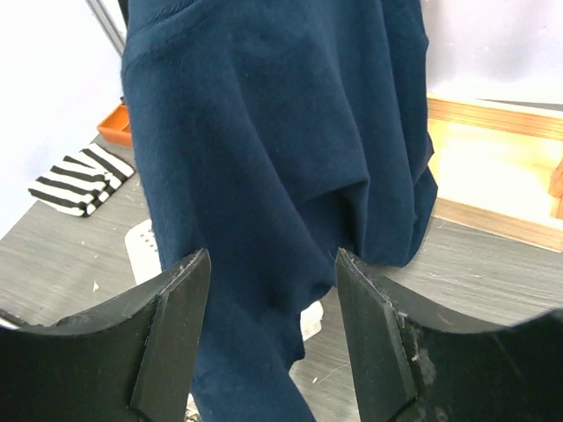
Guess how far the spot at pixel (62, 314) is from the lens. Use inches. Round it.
Around 24 inches
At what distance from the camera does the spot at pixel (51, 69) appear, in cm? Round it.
Around 83 centimeters
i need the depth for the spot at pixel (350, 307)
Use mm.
Around 119 millimeters
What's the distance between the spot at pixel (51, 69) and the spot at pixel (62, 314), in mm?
Around 597 millimeters
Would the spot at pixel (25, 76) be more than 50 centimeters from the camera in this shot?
Yes
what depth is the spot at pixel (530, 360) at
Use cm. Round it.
Around 4 centimeters
